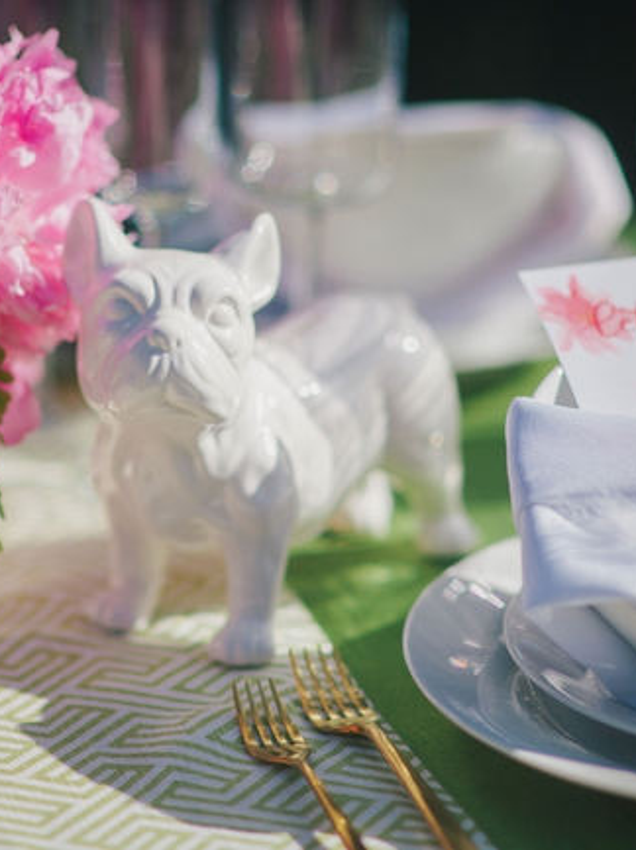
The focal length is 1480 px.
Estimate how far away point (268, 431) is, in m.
0.827
